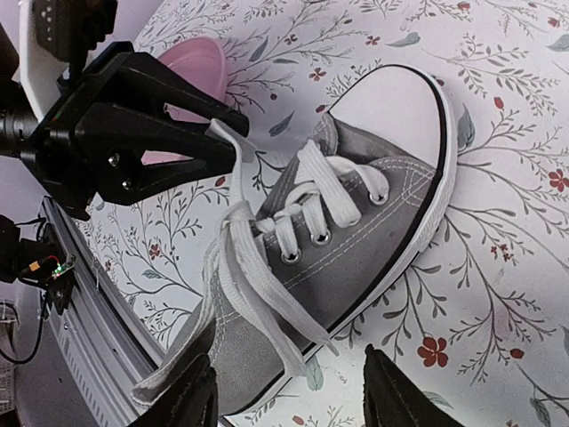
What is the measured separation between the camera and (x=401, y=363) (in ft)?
0.478

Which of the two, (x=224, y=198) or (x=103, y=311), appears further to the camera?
(x=103, y=311)

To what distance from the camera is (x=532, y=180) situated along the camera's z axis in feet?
0.439

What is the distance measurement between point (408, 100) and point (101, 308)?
359 millimetres

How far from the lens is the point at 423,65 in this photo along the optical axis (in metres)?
0.185

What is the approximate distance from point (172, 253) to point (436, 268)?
0.685ft

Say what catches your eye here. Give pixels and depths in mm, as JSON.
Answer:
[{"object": "plate", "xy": [199, 61], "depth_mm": 307}]

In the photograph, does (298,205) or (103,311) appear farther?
(103,311)

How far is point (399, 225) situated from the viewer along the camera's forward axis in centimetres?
13.7

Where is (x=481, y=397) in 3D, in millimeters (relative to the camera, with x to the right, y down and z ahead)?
(105, 99, 118)

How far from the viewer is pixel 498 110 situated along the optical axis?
0.152 metres

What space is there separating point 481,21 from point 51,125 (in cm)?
29.3

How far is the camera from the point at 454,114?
0.167 metres

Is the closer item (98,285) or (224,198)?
(224,198)

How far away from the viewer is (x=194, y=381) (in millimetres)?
73

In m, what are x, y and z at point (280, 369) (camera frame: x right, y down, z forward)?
(-0.003, 0.083, 0.145)

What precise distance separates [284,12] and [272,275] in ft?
0.916

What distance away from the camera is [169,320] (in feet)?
0.772
